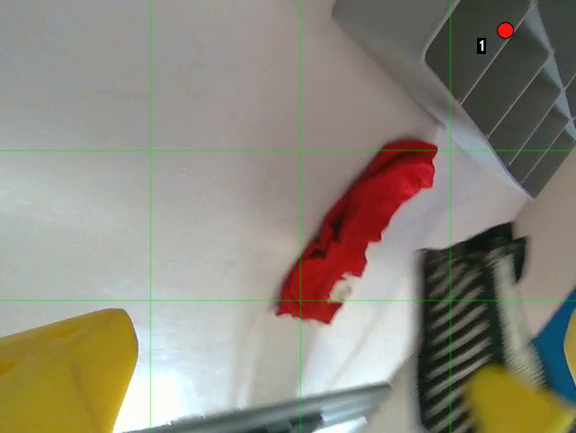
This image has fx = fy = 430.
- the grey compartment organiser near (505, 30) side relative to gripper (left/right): Right
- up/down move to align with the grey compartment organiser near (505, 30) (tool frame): Up by 3.7 cm
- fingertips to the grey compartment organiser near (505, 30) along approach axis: 20.4 cm
